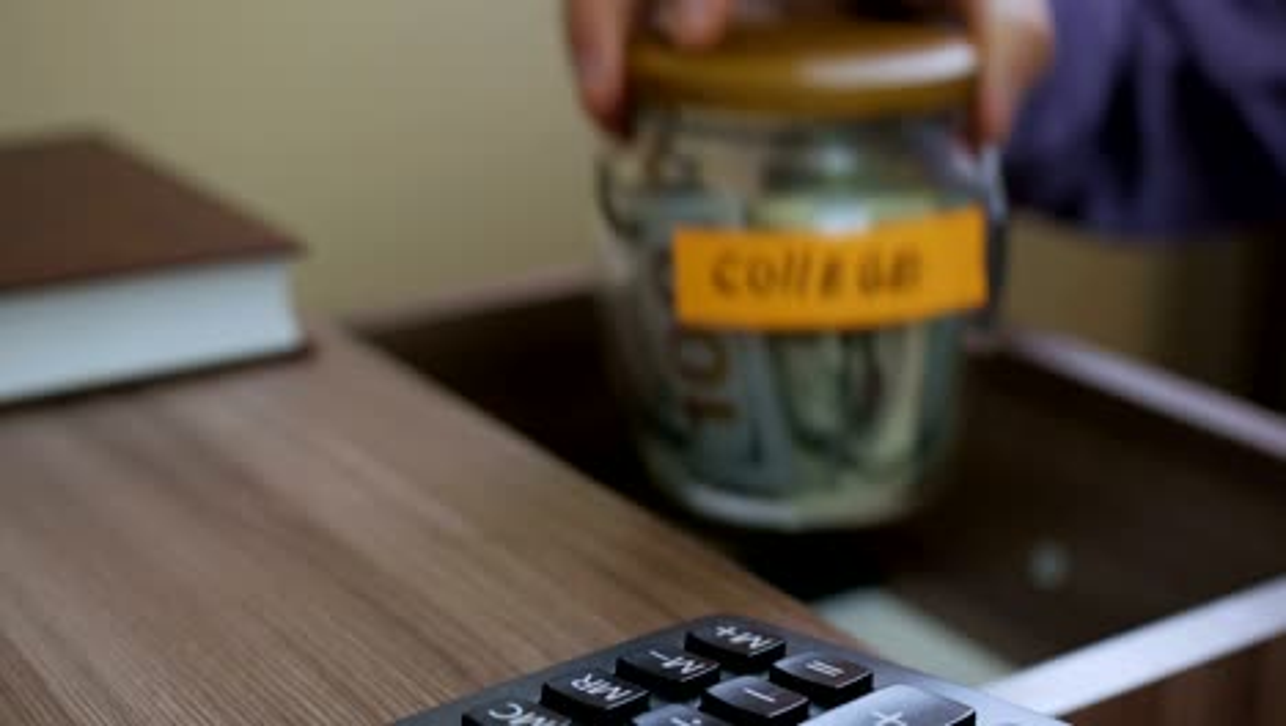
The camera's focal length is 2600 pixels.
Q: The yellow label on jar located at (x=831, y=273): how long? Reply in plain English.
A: I'd guess 2.7 in.
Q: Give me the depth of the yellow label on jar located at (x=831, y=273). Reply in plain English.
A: The camera is 22.3 in from the yellow label on jar located at (x=831, y=273).
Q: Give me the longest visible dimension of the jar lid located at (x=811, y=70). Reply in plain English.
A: It measures roughly 3.0 in.
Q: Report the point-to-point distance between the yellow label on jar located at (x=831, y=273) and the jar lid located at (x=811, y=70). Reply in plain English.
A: It comes to 1.8 in.
